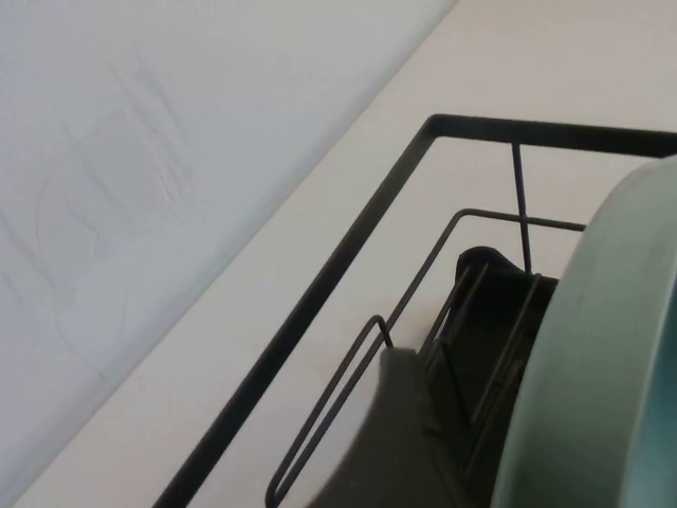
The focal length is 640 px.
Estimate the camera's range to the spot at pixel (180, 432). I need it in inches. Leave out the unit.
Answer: 15.1
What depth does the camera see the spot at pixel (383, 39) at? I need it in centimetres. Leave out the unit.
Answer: 56.3
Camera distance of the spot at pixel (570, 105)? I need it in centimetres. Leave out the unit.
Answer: 47.1
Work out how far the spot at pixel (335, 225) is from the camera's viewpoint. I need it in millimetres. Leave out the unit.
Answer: 475
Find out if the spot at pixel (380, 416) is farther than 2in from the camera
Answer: Yes
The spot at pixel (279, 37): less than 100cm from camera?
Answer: Yes
